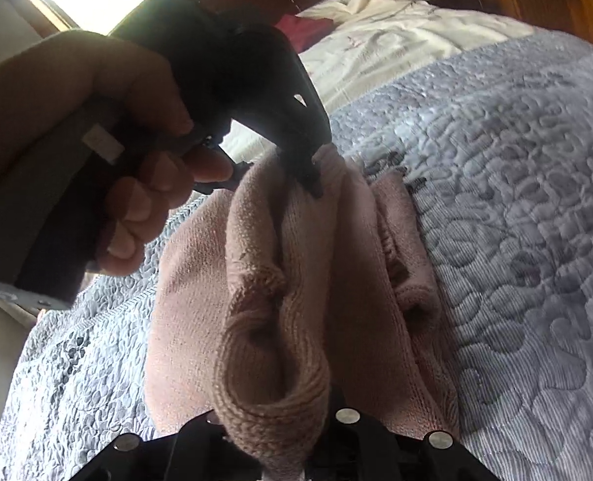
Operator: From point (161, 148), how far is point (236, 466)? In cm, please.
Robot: ~11.2 cm
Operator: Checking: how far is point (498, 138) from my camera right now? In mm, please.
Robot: It's 213 mm away.
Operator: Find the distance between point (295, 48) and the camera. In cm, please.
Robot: The depth is 92.6 cm.
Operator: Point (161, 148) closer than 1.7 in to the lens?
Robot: no
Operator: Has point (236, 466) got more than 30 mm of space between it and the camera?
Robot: yes
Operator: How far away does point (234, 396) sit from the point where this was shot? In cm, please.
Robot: Roughly 6.7 cm.
